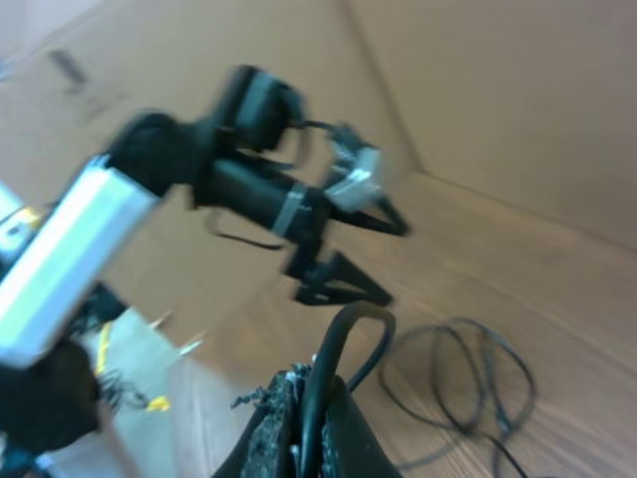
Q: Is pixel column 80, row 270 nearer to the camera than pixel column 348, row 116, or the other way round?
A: pixel column 80, row 270
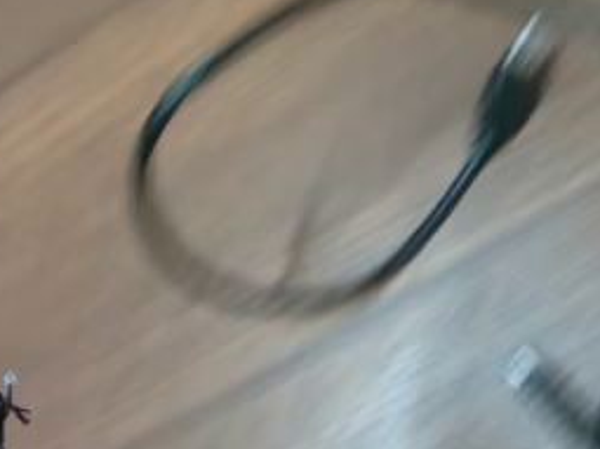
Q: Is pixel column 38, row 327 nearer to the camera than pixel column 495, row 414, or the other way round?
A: pixel column 495, row 414
